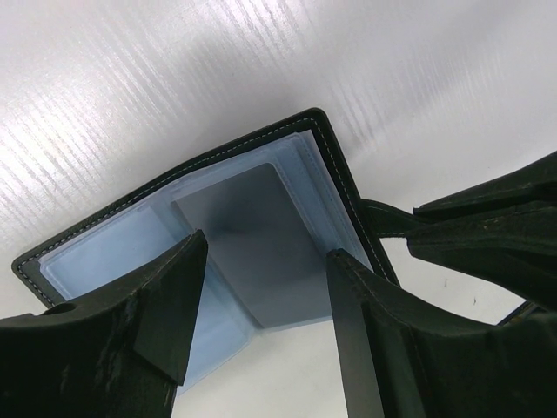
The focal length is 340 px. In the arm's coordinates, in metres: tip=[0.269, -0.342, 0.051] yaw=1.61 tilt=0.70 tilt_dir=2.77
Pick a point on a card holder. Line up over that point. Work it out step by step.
Card holder: pixel (271, 196)
Spot straight below the gripper: (261, 250)
Gap right in the image ≈ 0.003 m
Gap up in the image ≈ 0.027 m
Image right, in the arm's axes = (cos(yaw), sin(yaw)) = (cos(1.61), sin(1.61)) = (-0.039, 0.999)
Image up, in the arm's axes = (-sin(yaw), cos(yaw)) = (-0.999, -0.039)
Move = gap right × image right + gap up × image up = 0.003 × (-0.039, 0.999) + 0.027 × (-0.999, -0.039) = (-0.027, 0.002) m
Target = tip + move = (0.269, -0.342) + (-0.027, 0.002) = (0.242, -0.340) m
Length of the move = √((-0.027)² + 0.002²) = 0.027 m
Lined up before the move (within 0.02 m)? 0.027 ≥ 0.02, so no
